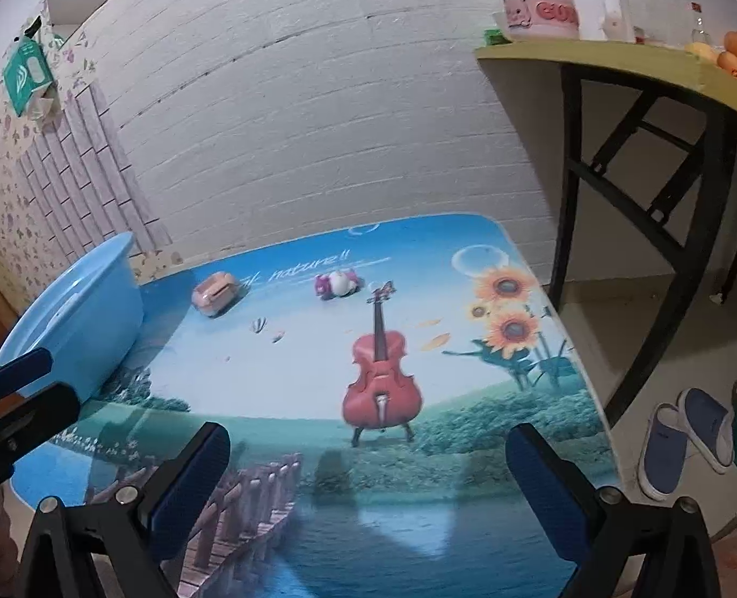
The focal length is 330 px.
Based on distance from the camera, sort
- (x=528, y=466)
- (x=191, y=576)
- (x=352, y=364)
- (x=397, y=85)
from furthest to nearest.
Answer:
1. (x=397, y=85)
2. (x=352, y=364)
3. (x=191, y=576)
4. (x=528, y=466)

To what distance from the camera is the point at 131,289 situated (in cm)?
28.6

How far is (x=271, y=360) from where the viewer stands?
0.751 ft

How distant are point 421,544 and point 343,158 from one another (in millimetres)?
740

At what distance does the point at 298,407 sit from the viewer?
0.19 metres

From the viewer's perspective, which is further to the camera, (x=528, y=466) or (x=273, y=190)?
(x=273, y=190)

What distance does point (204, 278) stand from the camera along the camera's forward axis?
0.37 meters

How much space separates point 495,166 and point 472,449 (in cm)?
71.1

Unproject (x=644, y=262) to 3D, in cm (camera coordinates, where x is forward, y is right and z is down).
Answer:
(79.4, 90.3, -14.4)

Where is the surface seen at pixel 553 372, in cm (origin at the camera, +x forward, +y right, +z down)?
(16.9, 11.0, 4.2)

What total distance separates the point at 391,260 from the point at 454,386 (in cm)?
14.9

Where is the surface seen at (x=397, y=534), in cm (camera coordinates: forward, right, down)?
(12.0, 1.3, 10.6)

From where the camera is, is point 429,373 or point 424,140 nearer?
point 429,373

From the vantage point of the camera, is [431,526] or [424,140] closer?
[431,526]

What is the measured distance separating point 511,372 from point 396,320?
0.295 ft

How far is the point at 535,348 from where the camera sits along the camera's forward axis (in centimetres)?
18.6

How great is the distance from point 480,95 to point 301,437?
2.372ft

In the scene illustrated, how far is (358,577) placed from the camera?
4.16 inches

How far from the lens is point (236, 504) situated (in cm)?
14.3

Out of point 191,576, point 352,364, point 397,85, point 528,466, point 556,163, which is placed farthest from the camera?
point 556,163

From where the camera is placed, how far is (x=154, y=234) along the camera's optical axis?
850 mm

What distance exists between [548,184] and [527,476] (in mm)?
810

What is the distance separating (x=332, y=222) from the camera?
82.1cm
